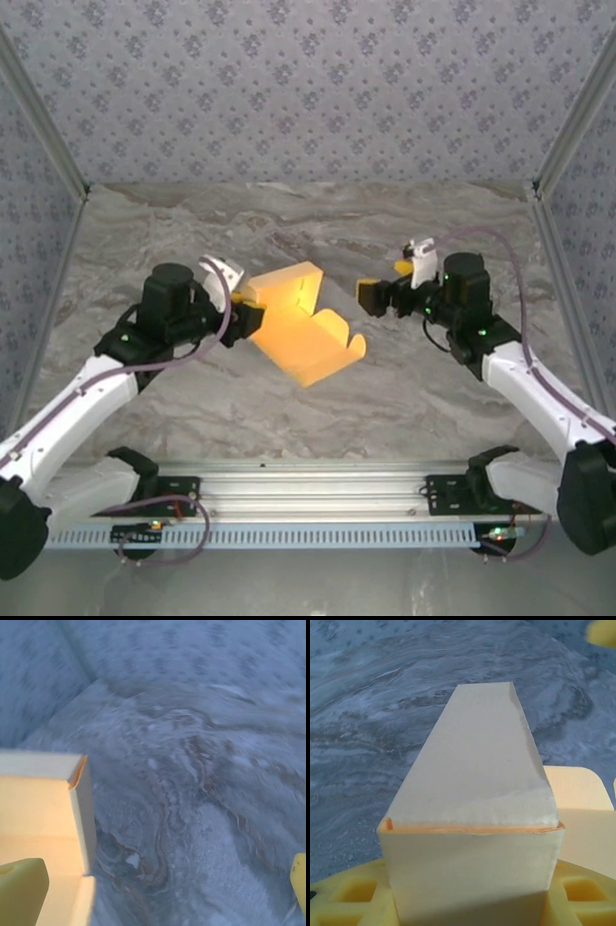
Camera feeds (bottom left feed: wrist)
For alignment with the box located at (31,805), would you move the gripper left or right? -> left
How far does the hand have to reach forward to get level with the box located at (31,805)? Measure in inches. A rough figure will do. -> 4
